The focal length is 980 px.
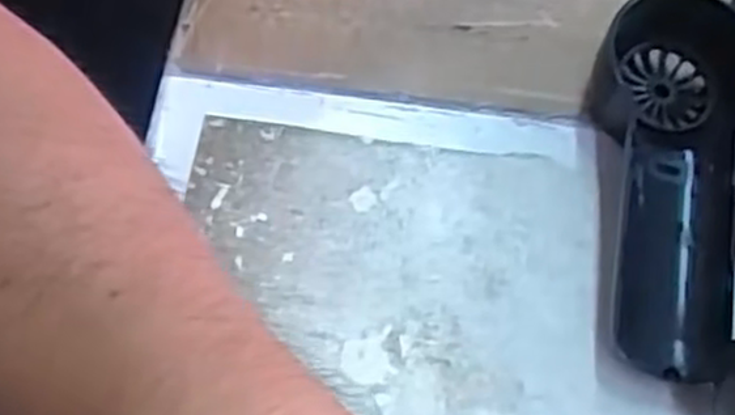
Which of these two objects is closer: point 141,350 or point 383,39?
point 141,350

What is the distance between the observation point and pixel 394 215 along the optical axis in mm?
353

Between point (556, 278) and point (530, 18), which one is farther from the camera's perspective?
point (530, 18)

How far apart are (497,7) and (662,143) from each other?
0.09 metres

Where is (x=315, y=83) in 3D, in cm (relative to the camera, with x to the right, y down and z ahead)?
(-2.0, -4.8, 38.1)

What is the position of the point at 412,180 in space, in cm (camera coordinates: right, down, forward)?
(1.7, -1.0, 36.3)

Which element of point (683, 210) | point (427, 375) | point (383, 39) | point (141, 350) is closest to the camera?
point (141, 350)

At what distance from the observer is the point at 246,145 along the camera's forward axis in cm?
36.1

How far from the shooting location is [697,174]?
0.36 meters

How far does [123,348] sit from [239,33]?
0.21 m

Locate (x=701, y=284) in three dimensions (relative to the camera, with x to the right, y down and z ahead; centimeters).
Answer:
(11.5, 2.7, 33.6)

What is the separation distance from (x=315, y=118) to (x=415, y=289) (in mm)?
82

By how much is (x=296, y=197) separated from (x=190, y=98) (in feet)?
0.20

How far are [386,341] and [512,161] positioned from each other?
0.09 meters

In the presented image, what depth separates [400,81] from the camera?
384 mm

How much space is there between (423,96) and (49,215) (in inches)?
7.58

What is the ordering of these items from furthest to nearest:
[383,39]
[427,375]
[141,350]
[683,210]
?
[383,39]
[683,210]
[427,375]
[141,350]

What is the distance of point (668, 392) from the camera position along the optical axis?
1.060 feet

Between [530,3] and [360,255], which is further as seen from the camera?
[530,3]

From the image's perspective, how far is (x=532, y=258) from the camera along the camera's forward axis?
35.0cm

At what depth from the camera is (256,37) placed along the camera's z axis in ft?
1.29

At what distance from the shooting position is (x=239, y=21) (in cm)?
39.8

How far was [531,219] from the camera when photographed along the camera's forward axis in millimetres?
357
